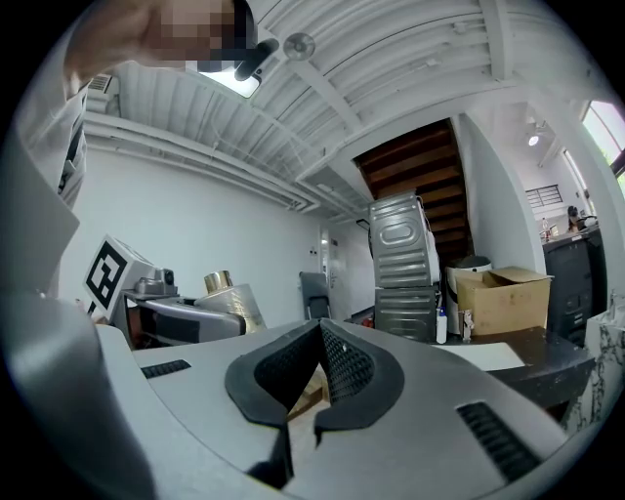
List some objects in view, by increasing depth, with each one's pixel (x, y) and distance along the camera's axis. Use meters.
- gold-topped plastic-wrapped roll: [217, 280]; 0.141 m
- white bottle: [441, 319]; 0.597 m
- gray chair: [314, 290]; 2.345 m

